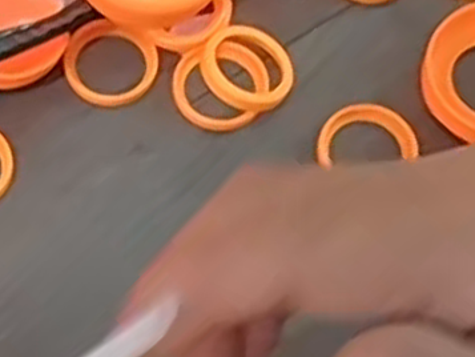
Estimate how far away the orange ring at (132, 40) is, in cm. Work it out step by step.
Endpoints: (62, 63), (159, 63)
Physical size ≈ 3.7 cm
Apparent size = 159 - 62 = 97 px
Focal length ≈ 910 px
Distance = focal length · physical size / apparent size = 910 · 3.7 / 97 = 34.7 cm
